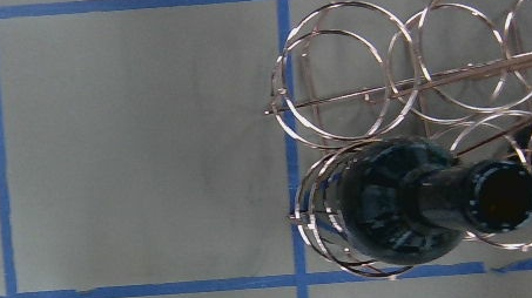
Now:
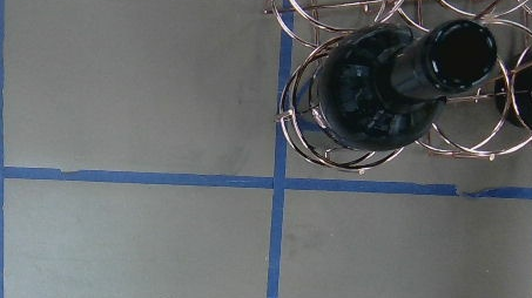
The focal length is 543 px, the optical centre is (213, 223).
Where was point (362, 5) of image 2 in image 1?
[362, 95]
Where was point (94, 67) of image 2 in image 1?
[101, 184]
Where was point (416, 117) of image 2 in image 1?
[447, 235]
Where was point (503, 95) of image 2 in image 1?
hidden
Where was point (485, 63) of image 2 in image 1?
[527, 207]
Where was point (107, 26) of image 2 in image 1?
[110, 143]
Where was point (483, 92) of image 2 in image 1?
hidden
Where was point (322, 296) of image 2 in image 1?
out of view
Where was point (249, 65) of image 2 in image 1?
[257, 165]
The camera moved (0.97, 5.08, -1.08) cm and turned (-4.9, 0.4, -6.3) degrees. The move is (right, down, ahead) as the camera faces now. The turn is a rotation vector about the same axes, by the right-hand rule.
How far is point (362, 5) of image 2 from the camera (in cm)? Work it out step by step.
Match in image 1: (362, 95)
Lens distortion: small
Without the rotation = (362, 95) rotated by (4.9, -0.4, 6.3) degrees = (377, 63)
Disparity in y = 63 − 5 = 58 px
Pixels from centre = 63 − 223 = -160 px
Depth = (focal length × move down − pixels from centre × move ahead) / disparity = (543 × 5.08 − (-160) × (-1.08)) / 58 = (2758.44 − 172.8) / 58 = 2585.64 / 58 = 44.6 cm
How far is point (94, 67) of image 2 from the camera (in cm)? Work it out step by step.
Match in image 1: (101, 184)
Lens distortion: small
Without the rotation = (101, 184) rotated by (4.9, -0.4, 6.3) degrees = (103, 124)
Disparity in y = 124 − 67 = 57 px
Pixels from centre = 124 − 223 = -99 px
Depth = (focal length × move down − pixels from centre × move ahead) / disparity = (543 × 5.08 − (-99) × (-1.08)) / 57 = (2758.44 − 106.92) / 57 = 2651.52 / 57 = 46.5 cm
